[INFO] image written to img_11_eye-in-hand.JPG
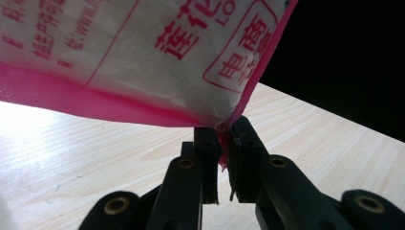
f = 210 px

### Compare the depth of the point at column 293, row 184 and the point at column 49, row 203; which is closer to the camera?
point at column 293, row 184

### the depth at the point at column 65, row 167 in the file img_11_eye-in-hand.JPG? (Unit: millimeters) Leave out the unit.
174

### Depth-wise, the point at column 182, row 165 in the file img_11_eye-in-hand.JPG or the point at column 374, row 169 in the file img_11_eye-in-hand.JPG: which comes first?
point at column 182, row 165 in the file img_11_eye-in-hand.JPG

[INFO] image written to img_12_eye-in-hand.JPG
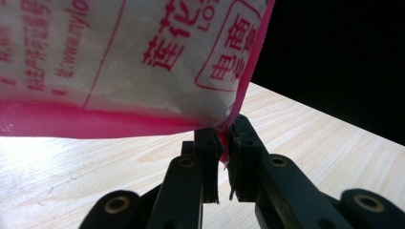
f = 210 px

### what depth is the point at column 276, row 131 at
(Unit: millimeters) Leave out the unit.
252

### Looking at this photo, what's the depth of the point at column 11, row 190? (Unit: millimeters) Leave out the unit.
151

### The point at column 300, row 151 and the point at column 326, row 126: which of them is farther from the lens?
point at column 326, row 126

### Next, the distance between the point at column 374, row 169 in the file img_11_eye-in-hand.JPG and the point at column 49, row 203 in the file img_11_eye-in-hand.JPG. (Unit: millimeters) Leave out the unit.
284

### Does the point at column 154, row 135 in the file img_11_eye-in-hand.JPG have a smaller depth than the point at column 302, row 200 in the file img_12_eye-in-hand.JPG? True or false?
false

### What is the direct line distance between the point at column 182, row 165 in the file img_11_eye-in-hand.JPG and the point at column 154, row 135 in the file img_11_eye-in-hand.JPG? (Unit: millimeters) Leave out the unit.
156

